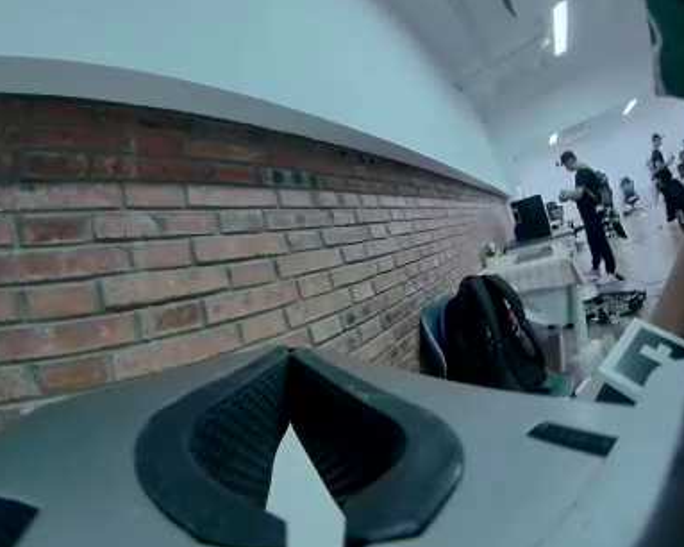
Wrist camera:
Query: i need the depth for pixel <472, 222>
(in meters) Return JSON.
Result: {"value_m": 2.083}
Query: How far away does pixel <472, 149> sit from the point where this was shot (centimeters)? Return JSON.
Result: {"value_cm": 203.6}
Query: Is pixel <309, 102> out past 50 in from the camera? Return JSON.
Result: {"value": false}
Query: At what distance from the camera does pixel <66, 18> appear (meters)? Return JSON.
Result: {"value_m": 0.170}
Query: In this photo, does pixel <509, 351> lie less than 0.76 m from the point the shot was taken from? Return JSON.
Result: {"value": false}
